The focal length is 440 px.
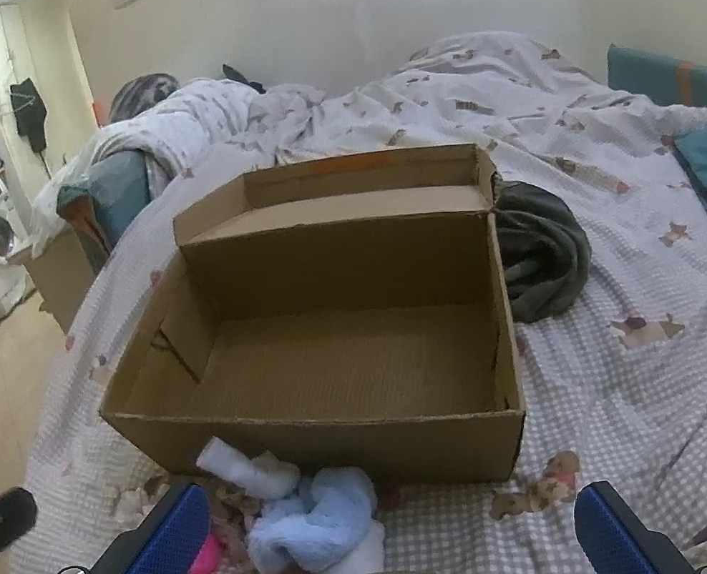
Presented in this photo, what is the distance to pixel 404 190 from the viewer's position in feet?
1.606

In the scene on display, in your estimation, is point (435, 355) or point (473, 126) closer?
point (435, 355)

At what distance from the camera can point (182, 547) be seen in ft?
0.281

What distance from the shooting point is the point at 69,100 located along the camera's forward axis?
115.73 inches

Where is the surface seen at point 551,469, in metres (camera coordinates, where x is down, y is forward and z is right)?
(0.118, 0.252, 0.131)

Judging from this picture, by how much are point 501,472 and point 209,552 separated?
0.207m

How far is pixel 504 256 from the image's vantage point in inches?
16.96

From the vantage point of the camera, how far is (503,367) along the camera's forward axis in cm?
27.5

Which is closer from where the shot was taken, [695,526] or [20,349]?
[695,526]

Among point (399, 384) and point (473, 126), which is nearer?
point (399, 384)

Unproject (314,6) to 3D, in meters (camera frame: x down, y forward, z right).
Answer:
(-1.137, 1.504, -0.180)

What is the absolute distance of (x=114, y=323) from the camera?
0.523m

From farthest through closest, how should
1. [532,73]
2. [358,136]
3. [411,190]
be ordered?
[532,73]
[358,136]
[411,190]

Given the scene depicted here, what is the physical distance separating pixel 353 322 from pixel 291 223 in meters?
0.112

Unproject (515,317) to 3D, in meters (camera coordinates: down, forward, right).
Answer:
(0.027, 0.398, 0.153)

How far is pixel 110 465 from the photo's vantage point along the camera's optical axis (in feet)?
1.149

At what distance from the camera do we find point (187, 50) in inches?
60.98

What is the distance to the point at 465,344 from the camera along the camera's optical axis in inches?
14.67

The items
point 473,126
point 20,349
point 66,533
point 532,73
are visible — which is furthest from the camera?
point 20,349

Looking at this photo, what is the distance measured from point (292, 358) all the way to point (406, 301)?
120 mm

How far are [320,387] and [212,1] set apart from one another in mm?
1762

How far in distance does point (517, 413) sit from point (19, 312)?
3018 millimetres

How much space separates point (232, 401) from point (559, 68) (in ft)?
4.547
